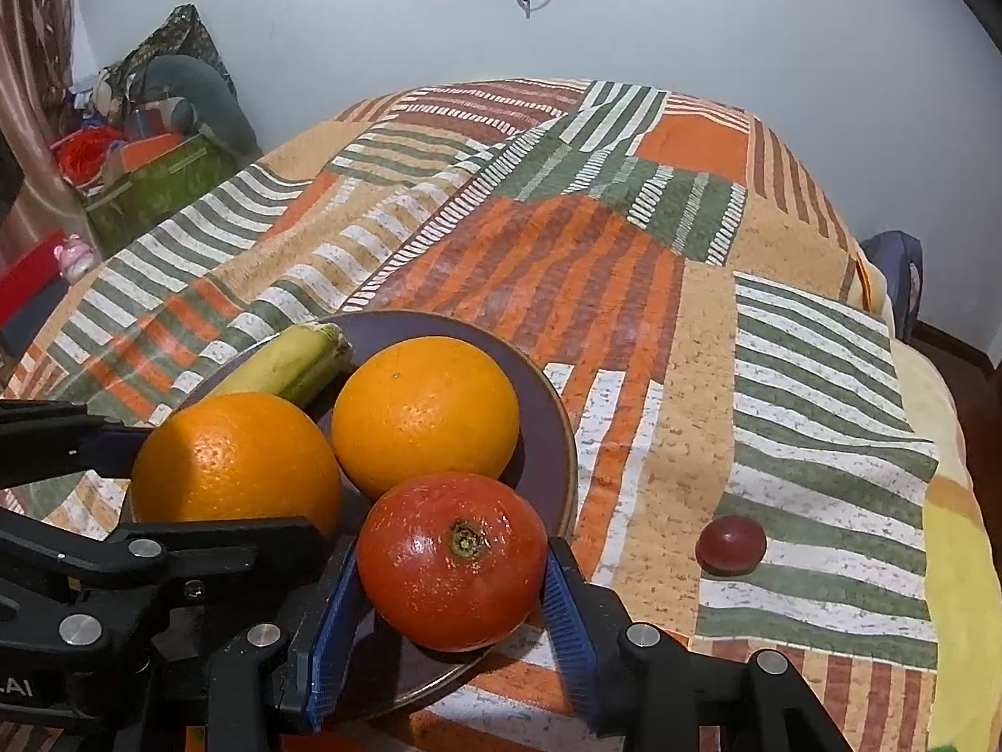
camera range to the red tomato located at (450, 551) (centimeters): 9.5
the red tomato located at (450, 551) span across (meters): 0.045
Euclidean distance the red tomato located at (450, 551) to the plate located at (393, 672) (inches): 2.0
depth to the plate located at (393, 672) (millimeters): 116
